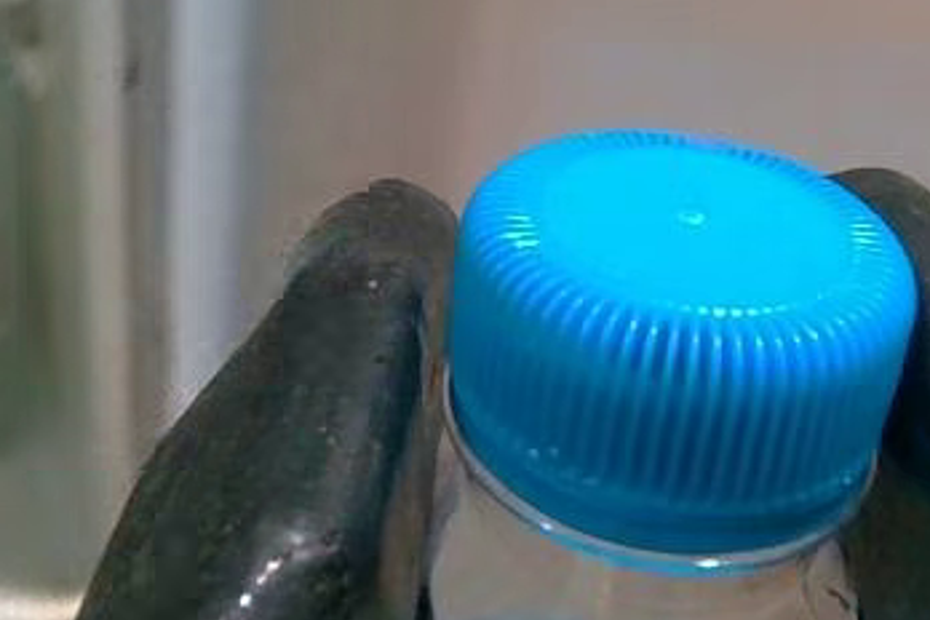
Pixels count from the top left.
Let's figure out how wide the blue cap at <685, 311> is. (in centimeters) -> Around 2.9 cm across.
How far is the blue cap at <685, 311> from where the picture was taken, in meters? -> 0.063 m or so.
